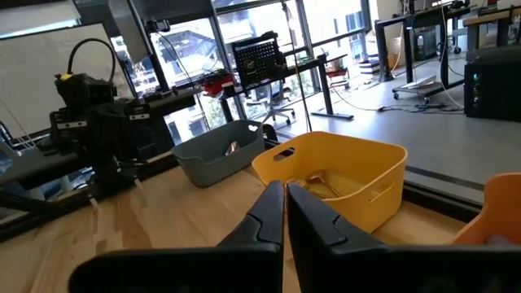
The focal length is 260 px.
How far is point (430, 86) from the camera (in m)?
3.06
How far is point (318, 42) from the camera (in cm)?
451.4
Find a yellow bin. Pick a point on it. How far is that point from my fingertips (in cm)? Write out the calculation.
Where the fingertips would meet: at (291, 191), depth ≈ 10.9 cm
Yellow bin: at (362, 163), depth ≈ 40.8 cm
Forward = object depth - fingertip depth = 40.8 - 10.9 = 29.9 cm
Right of the fingertips ≈ 13.9 cm
Down from the fingertips ≈ 0.7 cm
Straight-line distance = sqrt(forward^2 + right^2 + down^2) = sqrt(29.9^2 + 13.9^2 + 0.7^2) = 33.0 cm
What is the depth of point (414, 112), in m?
2.87
